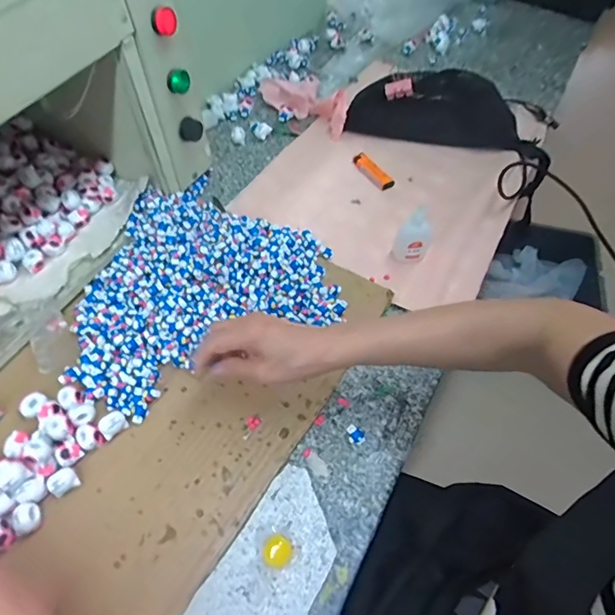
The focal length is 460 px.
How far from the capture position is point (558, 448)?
27.28 inches

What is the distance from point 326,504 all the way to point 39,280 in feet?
1.416

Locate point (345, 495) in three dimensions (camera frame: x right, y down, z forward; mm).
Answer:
(38, 185, 455)

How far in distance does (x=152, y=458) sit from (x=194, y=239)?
281 millimetres

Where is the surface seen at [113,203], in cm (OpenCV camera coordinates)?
(-26.8, -14.4, 64.1)

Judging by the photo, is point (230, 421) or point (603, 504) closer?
point (603, 504)

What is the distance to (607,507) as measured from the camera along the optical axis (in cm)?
27.4

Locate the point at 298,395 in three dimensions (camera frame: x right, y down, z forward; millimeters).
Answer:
(-10, 96, 507)

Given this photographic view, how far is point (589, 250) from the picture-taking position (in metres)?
1.348

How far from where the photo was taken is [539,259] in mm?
1440

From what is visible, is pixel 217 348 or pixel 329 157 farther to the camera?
pixel 329 157

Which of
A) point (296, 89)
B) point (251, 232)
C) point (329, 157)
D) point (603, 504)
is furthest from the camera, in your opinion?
point (296, 89)

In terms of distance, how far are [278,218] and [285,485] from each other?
1.309 feet

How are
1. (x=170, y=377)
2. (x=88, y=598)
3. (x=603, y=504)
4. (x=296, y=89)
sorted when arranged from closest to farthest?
(x=603, y=504) → (x=88, y=598) → (x=170, y=377) → (x=296, y=89)

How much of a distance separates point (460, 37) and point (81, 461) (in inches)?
45.28

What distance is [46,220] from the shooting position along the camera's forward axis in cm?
58.9

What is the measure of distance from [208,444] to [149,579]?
12.6 centimetres

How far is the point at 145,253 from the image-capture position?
1.914 feet

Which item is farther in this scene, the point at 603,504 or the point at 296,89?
the point at 296,89

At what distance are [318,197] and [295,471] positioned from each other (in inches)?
17.12

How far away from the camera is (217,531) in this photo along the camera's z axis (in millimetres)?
427

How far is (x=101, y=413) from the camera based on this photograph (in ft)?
1.589

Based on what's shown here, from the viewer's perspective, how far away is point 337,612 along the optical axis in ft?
1.322
